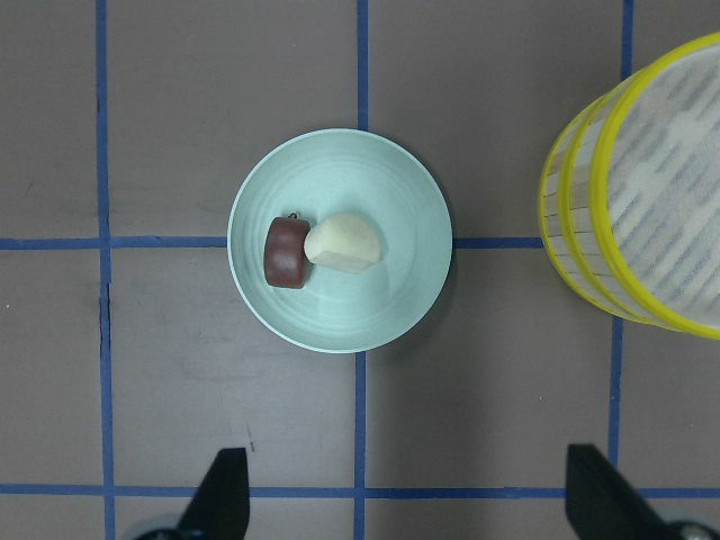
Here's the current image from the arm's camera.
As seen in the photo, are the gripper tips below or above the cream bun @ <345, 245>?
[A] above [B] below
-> B
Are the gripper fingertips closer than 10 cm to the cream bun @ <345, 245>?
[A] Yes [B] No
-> B
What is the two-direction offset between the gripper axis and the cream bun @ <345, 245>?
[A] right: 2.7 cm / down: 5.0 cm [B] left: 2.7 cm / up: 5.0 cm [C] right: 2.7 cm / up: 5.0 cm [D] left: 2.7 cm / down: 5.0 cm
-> B
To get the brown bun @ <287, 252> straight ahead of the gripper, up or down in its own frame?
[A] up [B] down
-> A
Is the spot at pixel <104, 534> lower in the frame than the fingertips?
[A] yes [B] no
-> A
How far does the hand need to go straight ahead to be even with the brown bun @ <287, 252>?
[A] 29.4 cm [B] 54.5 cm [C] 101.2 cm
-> A
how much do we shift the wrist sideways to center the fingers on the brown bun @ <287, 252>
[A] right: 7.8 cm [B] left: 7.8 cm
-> B
